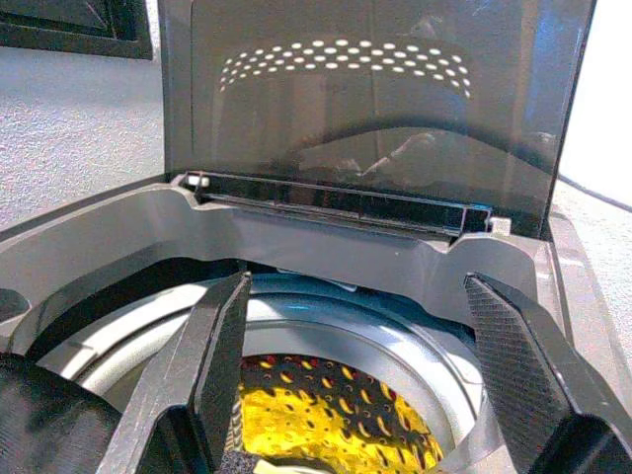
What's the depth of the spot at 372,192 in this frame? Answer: 376mm
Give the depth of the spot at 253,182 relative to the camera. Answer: 427mm
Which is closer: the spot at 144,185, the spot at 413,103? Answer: the spot at 413,103
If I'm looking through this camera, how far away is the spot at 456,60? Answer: 320mm
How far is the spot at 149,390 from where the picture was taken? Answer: 70mm
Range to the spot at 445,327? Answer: 398mm
